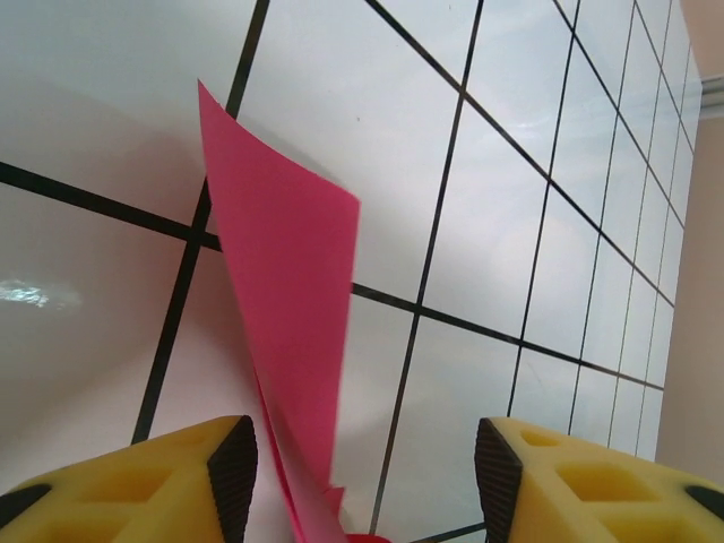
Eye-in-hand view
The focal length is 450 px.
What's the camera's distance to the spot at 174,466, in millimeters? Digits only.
71
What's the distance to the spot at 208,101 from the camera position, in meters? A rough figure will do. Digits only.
0.12
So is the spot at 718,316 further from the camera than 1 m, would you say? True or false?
false
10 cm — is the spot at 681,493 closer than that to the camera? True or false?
true
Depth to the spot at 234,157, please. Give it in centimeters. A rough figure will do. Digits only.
12
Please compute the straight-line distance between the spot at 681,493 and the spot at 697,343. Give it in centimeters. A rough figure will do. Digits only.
64
